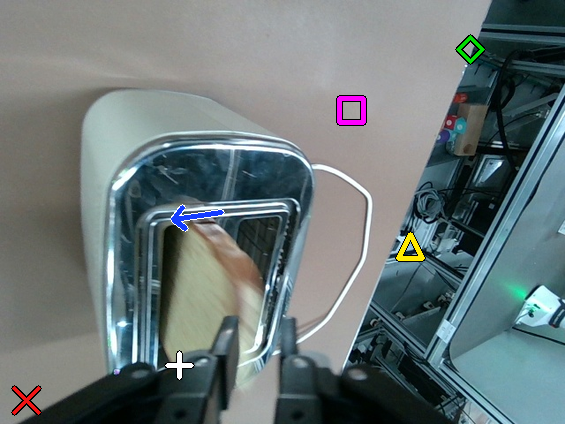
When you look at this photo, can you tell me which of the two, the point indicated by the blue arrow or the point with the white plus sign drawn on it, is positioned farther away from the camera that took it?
The point indicated by the blue arrow

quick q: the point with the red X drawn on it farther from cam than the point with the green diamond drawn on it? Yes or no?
No

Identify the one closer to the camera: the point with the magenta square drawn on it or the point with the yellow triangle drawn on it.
The point with the magenta square drawn on it

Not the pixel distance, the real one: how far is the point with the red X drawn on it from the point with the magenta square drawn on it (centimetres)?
56.0 cm

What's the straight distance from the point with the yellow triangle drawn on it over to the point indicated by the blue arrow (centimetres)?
206.3 cm

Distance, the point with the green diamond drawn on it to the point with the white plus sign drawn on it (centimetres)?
64.6 cm

